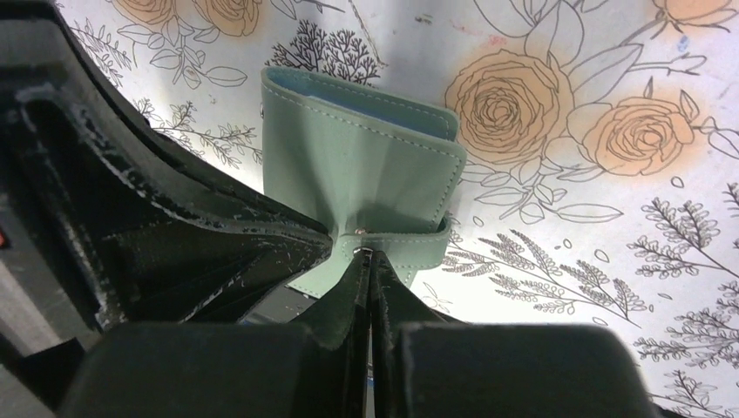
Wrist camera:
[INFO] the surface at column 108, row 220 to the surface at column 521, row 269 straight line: 0.146 metres
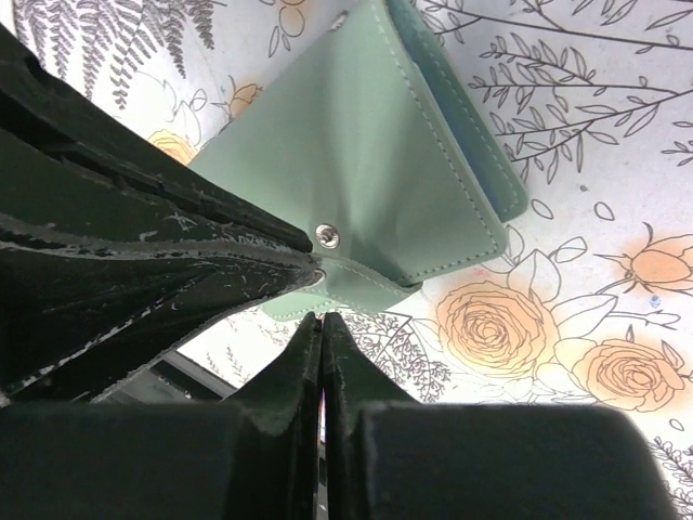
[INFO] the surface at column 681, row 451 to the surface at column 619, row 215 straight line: 0.080 metres
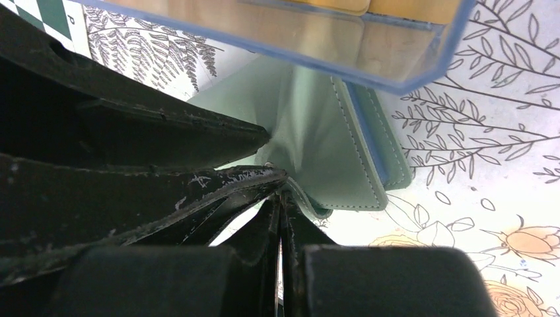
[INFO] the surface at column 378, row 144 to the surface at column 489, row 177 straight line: 0.041 metres
